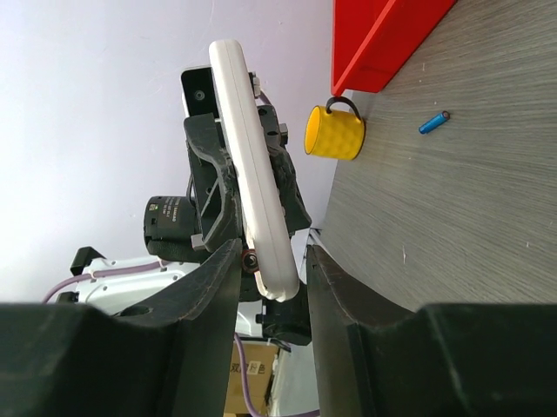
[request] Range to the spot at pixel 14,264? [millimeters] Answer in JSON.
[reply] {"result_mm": 722}
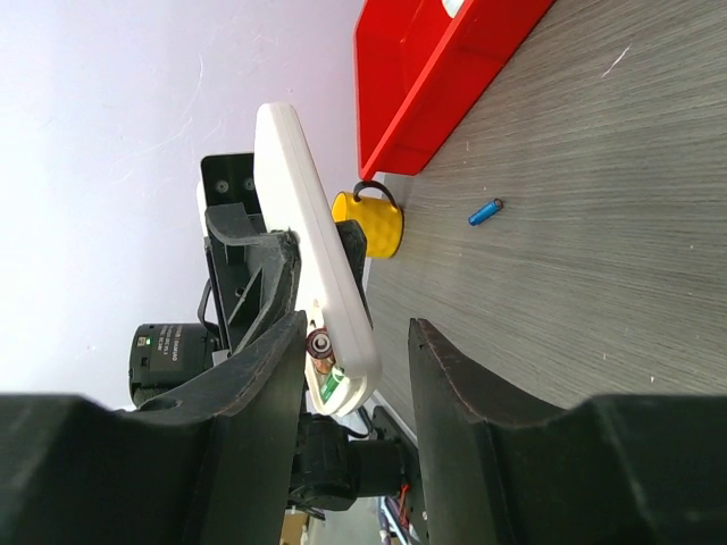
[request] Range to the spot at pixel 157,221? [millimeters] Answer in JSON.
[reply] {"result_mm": 662}
